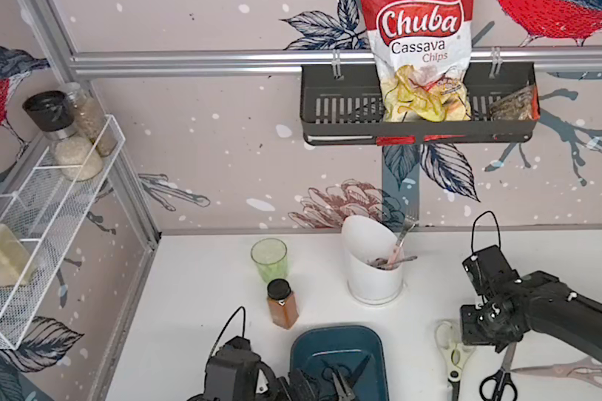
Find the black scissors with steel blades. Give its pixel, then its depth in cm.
(501, 387), 96.9 cm
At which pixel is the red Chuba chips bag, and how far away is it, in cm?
(424, 51), 84.1 cm
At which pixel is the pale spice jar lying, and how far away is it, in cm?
(0, 253), 68.0 cm
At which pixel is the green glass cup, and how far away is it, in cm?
(270, 255), 110.8 cm
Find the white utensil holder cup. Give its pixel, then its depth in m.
(375, 272), 1.005 m
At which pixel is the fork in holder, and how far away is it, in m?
(396, 259), 1.054 m
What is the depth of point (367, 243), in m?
1.068
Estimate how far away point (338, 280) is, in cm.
112.2
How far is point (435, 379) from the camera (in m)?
0.985
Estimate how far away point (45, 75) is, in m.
0.913
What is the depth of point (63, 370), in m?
0.954
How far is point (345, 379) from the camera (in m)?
0.973
